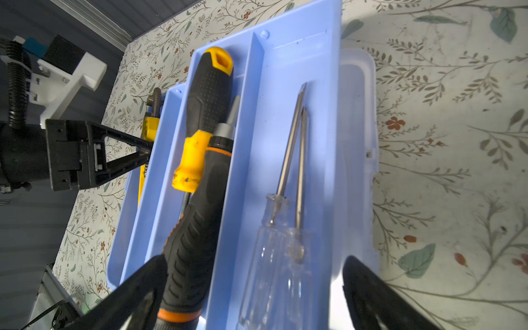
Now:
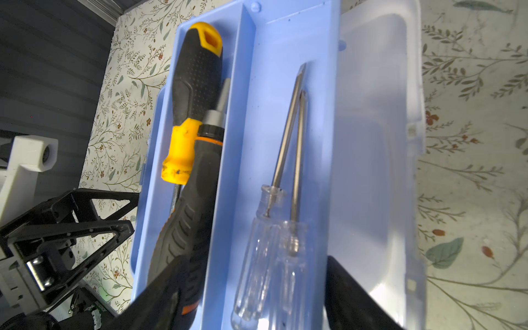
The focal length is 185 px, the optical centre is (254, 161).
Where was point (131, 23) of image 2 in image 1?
[137, 49]
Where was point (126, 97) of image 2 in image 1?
[126, 113]
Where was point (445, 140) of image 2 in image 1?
[412, 144]
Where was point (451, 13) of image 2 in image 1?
[412, 27]
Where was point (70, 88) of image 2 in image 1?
[78, 106]
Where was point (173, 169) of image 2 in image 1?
moved
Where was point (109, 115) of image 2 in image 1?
hidden
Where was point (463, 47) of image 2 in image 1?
[424, 56]
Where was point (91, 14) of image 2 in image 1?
[104, 42]
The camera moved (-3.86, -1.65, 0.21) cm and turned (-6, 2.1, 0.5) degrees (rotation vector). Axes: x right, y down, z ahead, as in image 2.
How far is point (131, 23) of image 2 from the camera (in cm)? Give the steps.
Same point in image 1: (137, 49)
Lens distortion: small, but non-square pixels can throw off triangulation
Estimated depth ~ 54.0 cm
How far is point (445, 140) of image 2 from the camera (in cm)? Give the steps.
Same point in image 1: (412, 144)
Lens distortion: small
Without the rotation = (412, 144) rotated by (6, -2.1, -0.5) degrees = (403, 124)
Disparity in x = 403 - 445 = -42 px
Pixels from centre = 403 - 254 = 149 px
Depth = (focal length * move right - pixels from centre * move ahead) / disparity = (185 * (-3.86) - 149 * 0.21) / (-42) = (-714.1 - 31.29) / (-42) = -745.39 / (-42) = 17.7 cm
